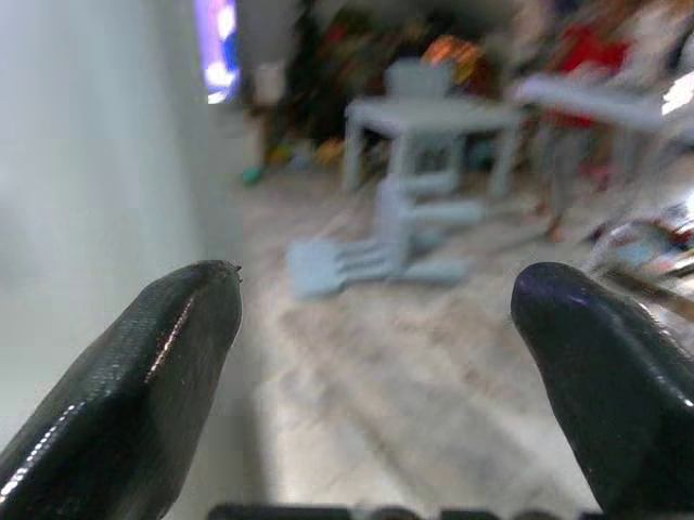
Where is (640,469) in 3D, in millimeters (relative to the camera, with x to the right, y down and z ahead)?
(41, 29, 62)

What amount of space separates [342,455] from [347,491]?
3.08 inches

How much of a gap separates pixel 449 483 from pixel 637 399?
1.009 metres

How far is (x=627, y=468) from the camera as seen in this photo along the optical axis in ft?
0.209

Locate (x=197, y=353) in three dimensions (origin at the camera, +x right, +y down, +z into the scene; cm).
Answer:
(-2.6, 1.6, 7.6)

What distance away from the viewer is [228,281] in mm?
94

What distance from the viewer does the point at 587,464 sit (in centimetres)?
7.2

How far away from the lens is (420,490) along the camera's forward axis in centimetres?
94.0

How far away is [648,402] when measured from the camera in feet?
0.210

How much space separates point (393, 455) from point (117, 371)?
40.82 inches

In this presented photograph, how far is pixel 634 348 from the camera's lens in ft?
0.232

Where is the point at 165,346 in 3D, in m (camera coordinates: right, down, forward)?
(-0.028, 0.013, 0.066)

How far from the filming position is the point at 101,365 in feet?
0.198

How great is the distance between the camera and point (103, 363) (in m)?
0.061

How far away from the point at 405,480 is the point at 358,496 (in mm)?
106

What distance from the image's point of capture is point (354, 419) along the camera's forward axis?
1065 mm

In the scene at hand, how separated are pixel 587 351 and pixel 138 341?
72 millimetres

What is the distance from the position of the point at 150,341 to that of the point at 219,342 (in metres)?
0.025
